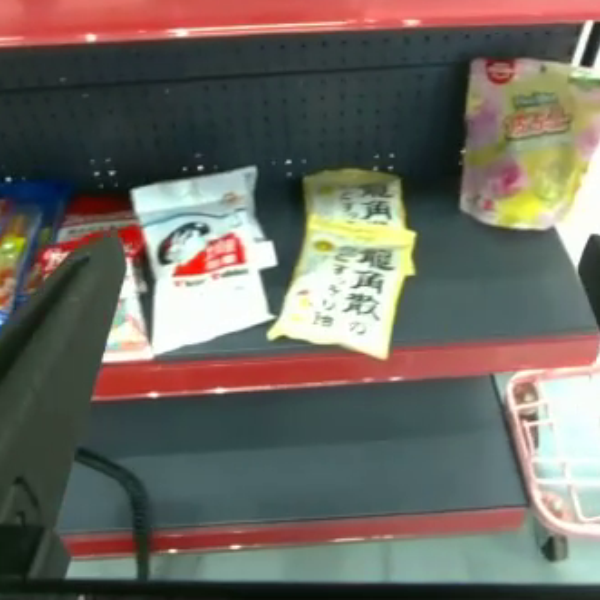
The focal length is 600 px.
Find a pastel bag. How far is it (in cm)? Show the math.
Pixel: (537, 138)
Edges: (524, 229), (543, 61)
Apparent span = √((543 − 524)² + (229 − 61)²) = 169 px
True span ≈ 20.3 cm
Depth = focal length × true span / apparent span = 600 × 20.3 / 169 = 72.1 cm
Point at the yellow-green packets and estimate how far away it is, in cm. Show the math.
Pixel: (350, 274)
Edges: (294, 275), (400, 295)
Apparent span = √((400 − 294)² + (295 − 275)²) = 108 px
True span ≈ 12.4 cm
Depth = focal length × true span / apparent span = 600 × 12.4 / 108 = 68.9 cm
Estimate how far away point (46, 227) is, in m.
0.779
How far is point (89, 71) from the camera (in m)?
0.721
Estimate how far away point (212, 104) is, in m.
0.761
